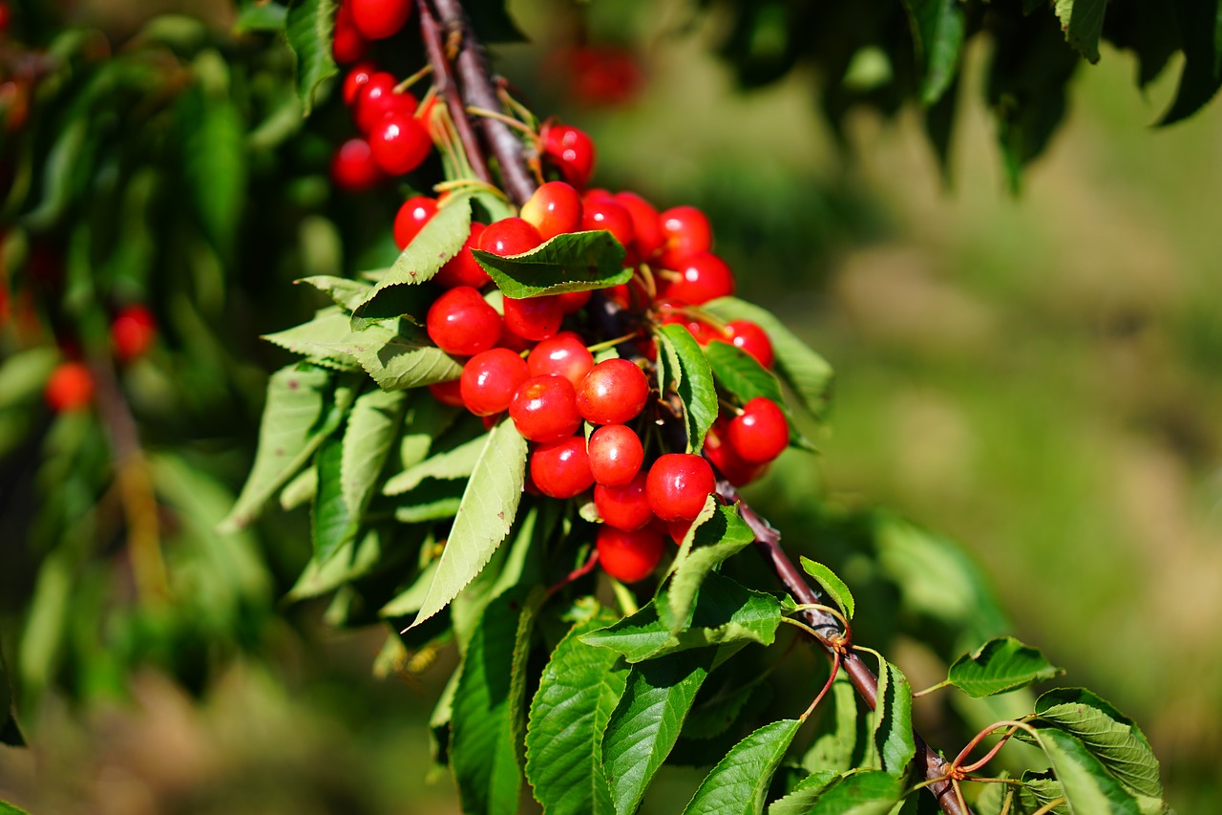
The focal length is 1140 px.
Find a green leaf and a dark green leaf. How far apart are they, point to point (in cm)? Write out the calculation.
Green leaf: at (480, 517), depth ~ 33.1 cm
Dark green leaf: at (558, 266), depth ~ 32.4 cm
Difference across the image ~ 7.5 cm
Depth difference = 33.1 - 32.4 = 0.7 cm
Distance = sqrt(difference across the image**2 + depth difference**2) = sqrt(7.5**2 + 0.7**2) = 7.5 cm
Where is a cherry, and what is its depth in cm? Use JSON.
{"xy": [463, 322], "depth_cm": 33.5}
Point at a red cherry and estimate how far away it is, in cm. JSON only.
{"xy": [612, 393], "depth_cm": 31.9}
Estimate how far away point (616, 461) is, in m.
0.318
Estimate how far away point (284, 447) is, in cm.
38.4
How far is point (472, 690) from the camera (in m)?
0.362
